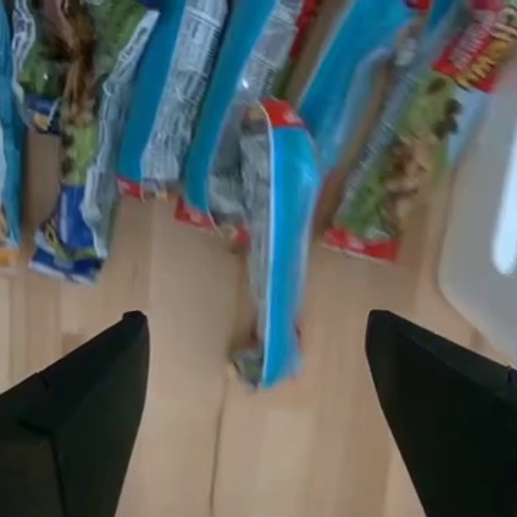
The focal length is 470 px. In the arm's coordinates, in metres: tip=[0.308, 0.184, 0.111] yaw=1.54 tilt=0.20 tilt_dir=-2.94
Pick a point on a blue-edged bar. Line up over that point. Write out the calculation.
Blue-edged bar: at (274, 246)
Spot straight below the gripper: (262, 269)
Gap right in the image ≈ 0.005 m
Gap up in the image ≈ 0.010 m
Image right, in the arm's axes = (cos(yaw), sin(yaw)) = (cos(1.54), sin(1.54)) = (0.031, 1.000)
Image up, in the arm's axes = (-sin(yaw), cos(yaw)) = (-1.000, 0.031)
Move = gap right · image right + gap up · image up = 0.005 · (0.031, 1.000) + 0.010 · (-1.000, 0.031) = (-0.010, 0.005) m
Target = tip + move = (0.308, 0.184) + (-0.010, 0.005) = (0.298, 0.189) m
Length of the move = √((-0.010)² + 0.005²) = 0.011 m
Lined up already (within 0.02 m)? 0.011 < 0.02, so yes
